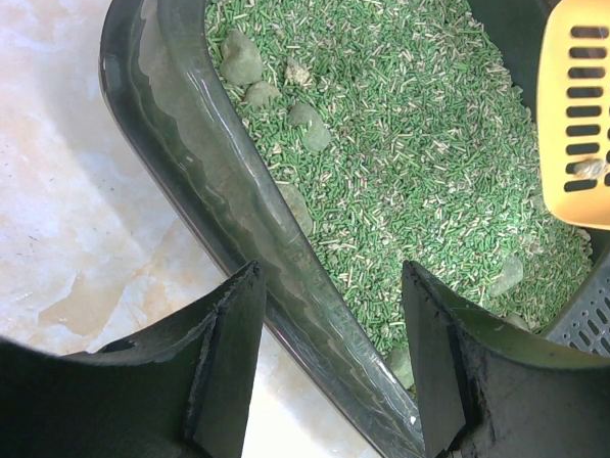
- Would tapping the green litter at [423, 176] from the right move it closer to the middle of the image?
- Yes.
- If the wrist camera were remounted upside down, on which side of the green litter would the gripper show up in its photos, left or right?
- Right.
